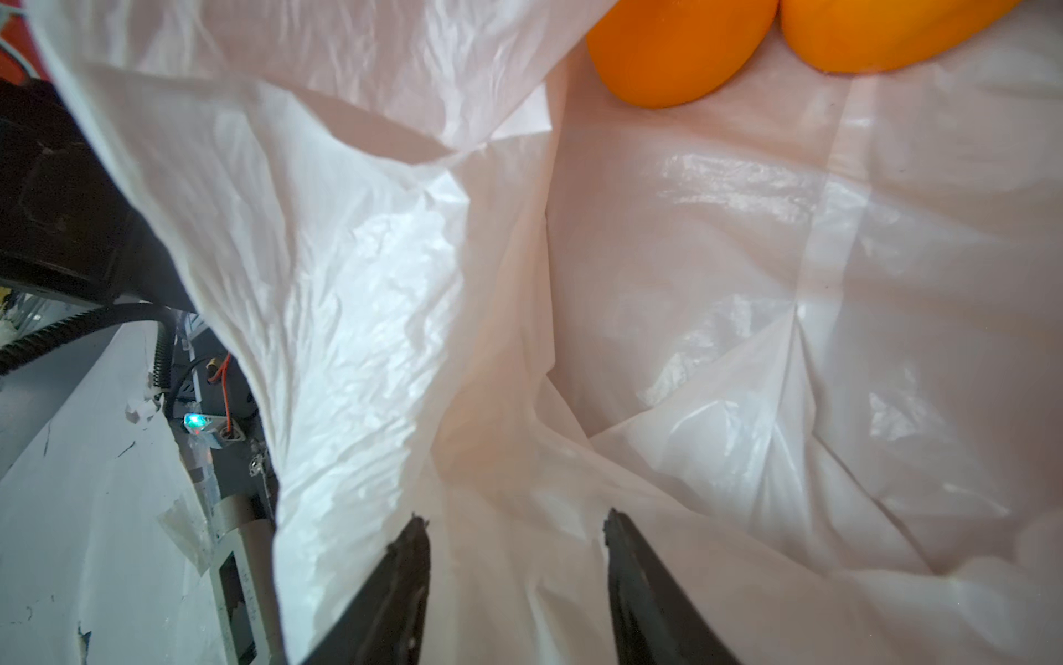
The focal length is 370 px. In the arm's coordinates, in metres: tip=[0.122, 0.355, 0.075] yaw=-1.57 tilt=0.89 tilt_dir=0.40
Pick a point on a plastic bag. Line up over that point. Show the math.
Plastic bag: pixel (795, 280)
Going straight down, the gripper lands at: (579, 508)
Error right in the picture ~ 0.083 m
Error up in the picture ~ 0.070 m
Picture right, in the arm's axes = (cos(yaw), sin(yaw)) = (cos(-1.57), sin(-1.57)) = (0.001, -1.000)
Picture up, in the arm's axes = (-sin(yaw), cos(yaw)) = (1.000, 0.001)
Move = error right * picture right + error up * picture up = 0.083 * (0.001, -1.000) + 0.070 * (1.000, 0.001) = (0.070, -0.083) m
Goal = tip + move = (0.122, 0.355) + (0.070, -0.083) = (0.192, 0.272) m
Distance to move = sqrt(0.070**2 + (-0.083)**2) = 0.109 m
Lined up to begin with (within 0.02 m)? 0.109 >= 0.02, so no
